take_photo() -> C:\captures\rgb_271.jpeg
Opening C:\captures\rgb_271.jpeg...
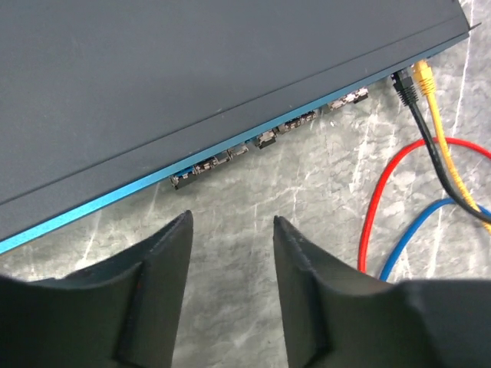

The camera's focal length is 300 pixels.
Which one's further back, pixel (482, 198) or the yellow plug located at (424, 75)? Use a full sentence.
In terms of distance to the camera, between pixel (482, 198) and the yellow plug located at (424, 75) the larger belongs to pixel (482, 198).
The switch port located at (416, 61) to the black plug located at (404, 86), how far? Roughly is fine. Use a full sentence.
The real-world distance between the switch port located at (416, 61) and the black plug located at (404, 86) is approximately 2cm.
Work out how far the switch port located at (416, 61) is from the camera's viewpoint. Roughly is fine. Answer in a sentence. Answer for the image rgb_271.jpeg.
The distance between the camera and the switch port located at (416, 61) comes out to 24cm.
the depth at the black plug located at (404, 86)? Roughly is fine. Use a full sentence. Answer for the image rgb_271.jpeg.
Seen from the camera, the black plug located at (404, 86) lies at a depth of 25cm.
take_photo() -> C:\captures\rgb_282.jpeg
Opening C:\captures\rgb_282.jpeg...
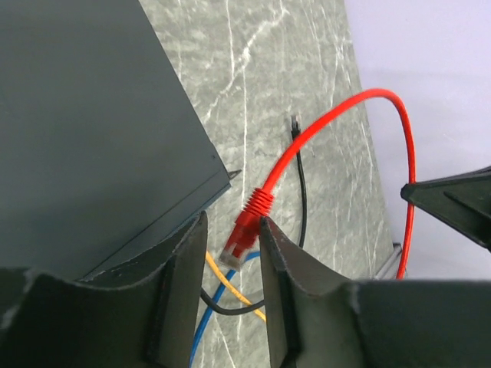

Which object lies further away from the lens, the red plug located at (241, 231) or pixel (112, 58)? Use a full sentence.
Between the red plug located at (241, 231) and pixel (112, 58), the object deeper in the scene is pixel (112, 58).
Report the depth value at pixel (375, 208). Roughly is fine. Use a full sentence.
From where the picture was taken, pixel (375, 208) is about 65cm away.
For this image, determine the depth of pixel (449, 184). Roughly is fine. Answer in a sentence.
The distance between the camera and pixel (449, 184) comes out to 27cm.
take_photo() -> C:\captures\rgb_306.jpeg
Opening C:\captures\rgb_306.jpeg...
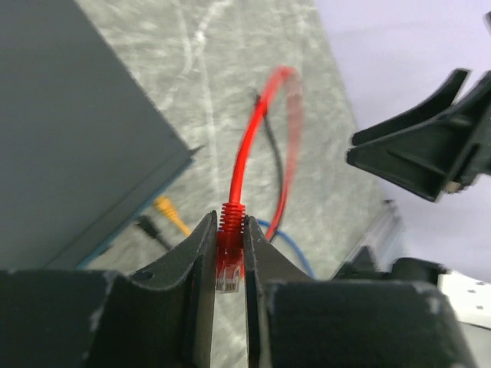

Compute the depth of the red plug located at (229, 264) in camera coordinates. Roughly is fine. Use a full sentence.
Looking through the camera, the red plug located at (229, 264) is about 14cm away.
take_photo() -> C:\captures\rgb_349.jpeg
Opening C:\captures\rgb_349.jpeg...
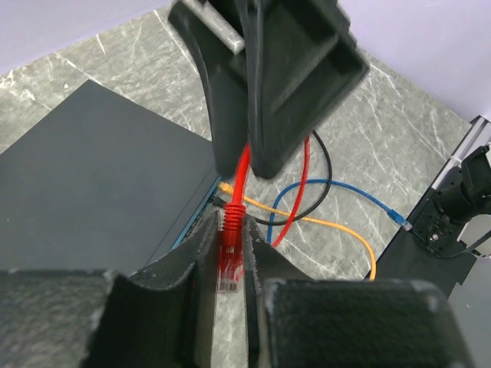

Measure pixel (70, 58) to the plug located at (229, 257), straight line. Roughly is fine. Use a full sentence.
Taking depth into account, pixel (70, 58) and the plug located at (229, 257) are 63cm apart.
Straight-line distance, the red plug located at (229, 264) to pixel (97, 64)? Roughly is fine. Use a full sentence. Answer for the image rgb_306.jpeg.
As the crow flies, the red plug located at (229, 264) to pixel (97, 64) is 23cm.
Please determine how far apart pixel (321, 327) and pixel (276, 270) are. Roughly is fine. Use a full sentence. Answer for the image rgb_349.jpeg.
The actual distance between pixel (321, 327) and pixel (276, 270) is close to 5cm.
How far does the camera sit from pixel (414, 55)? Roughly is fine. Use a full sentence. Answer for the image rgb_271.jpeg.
By my estimate, pixel (414, 55) is 24cm from the camera.
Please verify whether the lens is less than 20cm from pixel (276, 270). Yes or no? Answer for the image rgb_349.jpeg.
Yes
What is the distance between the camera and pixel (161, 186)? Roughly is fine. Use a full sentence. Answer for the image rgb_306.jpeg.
From where the picture was taken, pixel (161, 186) is about 29cm away.
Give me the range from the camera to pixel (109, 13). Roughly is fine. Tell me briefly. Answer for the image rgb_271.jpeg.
Along the camera's viewing axis, pixel (109, 13) is 16cm out.
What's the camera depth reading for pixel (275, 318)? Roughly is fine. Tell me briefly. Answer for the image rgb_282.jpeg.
Looking through the camera, pixel (275, 318) is about 8cm away.
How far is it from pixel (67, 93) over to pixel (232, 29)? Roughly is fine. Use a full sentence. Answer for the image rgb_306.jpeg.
In the real scene, pixel (67, 93) and pixel (232, 29) are separated by 30cm, point to point.
